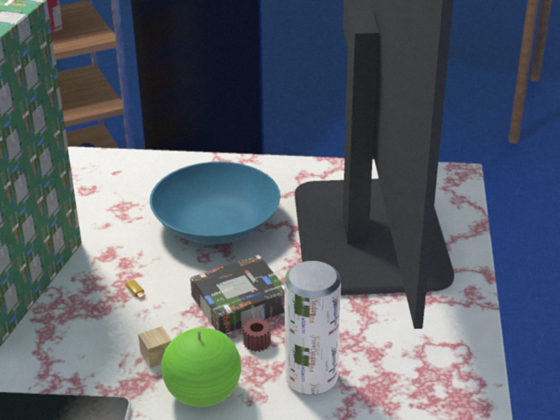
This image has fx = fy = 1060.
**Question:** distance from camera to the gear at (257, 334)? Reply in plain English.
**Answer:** From the look of it, the gear at (257, 334) is 109.4 centimeters from the camera.

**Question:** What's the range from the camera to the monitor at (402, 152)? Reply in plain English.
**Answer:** From the lens, the monitor at (402, 152) is about 97.3 centimeters away.

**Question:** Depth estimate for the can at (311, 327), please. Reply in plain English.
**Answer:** The distance between the lens and the can at (311, 327) is 99.6 centimeters.

